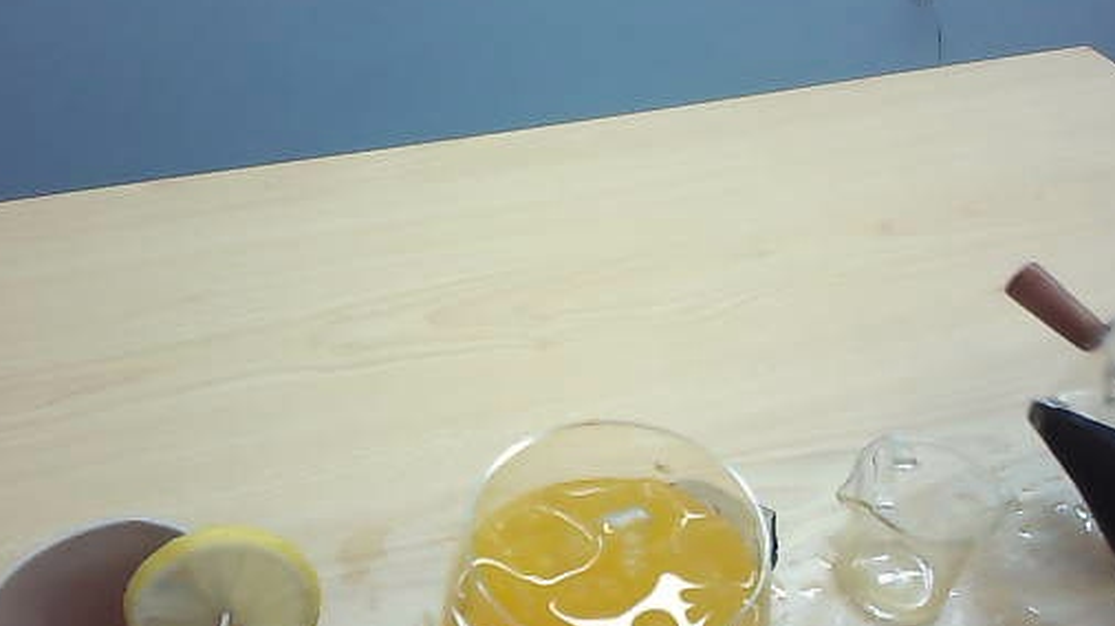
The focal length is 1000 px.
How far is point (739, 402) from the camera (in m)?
0.531
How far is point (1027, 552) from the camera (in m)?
0.467
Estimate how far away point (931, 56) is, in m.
2.324
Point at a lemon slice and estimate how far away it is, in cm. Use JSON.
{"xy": [247, 574], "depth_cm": 31.2}
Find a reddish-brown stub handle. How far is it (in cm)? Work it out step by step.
Location: (1036, 289)
Edges: (1016, 274), (1101, 340)
Apparent size = √((1101 − 1016)² + (340 − 274)²) = 108 px
Physical size ≈ 4.5 cm
Depth = focal length × physical size / apparent size = 1000 × 4.5 / 108 = 41.7 cm
